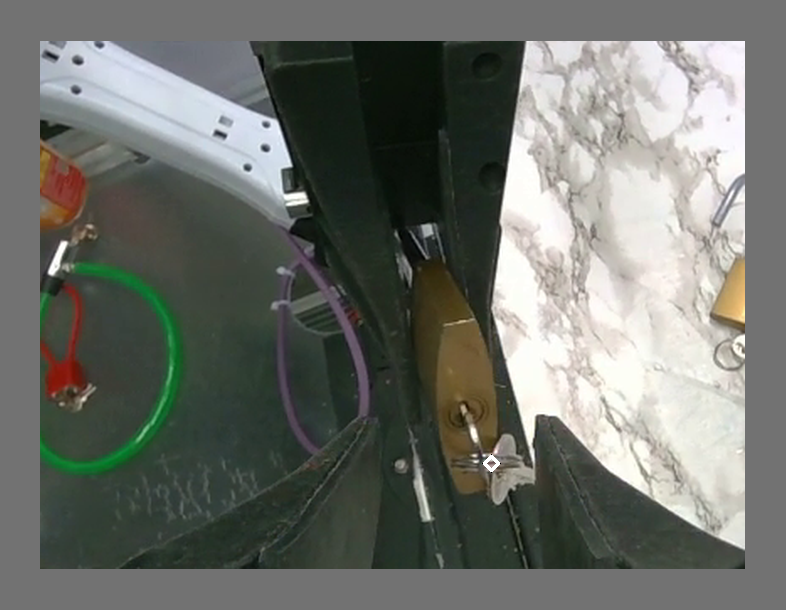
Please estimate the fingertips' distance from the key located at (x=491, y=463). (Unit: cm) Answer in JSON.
{"value_cm": 3}
